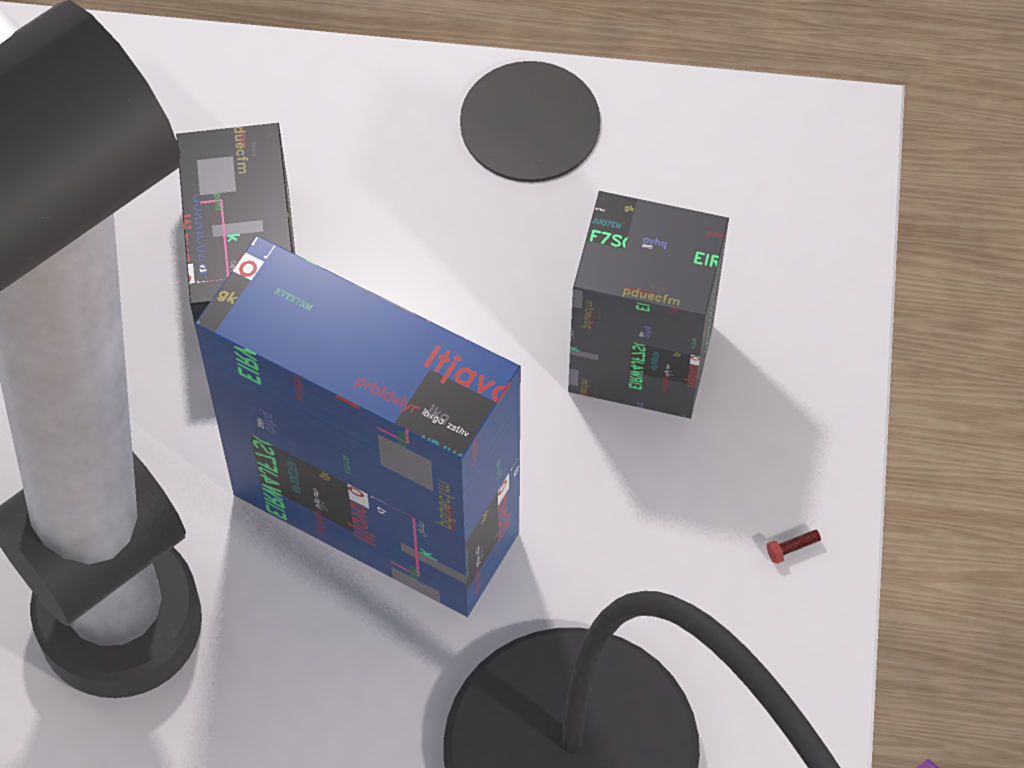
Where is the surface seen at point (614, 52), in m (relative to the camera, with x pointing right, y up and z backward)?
(0.104, 0.336, -2.574)

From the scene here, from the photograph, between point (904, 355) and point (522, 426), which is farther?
point (904, 355)

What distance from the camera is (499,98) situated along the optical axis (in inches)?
65.09

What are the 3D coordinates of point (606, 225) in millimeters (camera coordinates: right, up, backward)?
(54, 91, -1462)

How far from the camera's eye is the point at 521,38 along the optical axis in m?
2.582

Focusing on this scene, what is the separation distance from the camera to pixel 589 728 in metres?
1.441

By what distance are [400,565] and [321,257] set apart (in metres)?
0.231

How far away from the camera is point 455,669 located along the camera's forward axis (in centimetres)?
147.6

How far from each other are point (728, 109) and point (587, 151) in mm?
99

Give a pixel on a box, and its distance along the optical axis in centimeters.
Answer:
[645, 303], 143.9 centimeters

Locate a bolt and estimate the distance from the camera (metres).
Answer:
[791,545], 1.502 metres

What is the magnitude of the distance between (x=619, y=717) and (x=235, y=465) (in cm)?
26.6

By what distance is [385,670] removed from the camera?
1476 millimetres

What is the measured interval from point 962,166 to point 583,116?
953mm

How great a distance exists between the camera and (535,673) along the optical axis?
1.456m

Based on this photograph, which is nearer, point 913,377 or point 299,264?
point 299,264

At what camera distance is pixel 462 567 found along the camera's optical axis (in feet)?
4.681

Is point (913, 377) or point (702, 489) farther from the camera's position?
point (913, 377)

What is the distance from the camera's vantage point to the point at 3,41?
2.961 feet
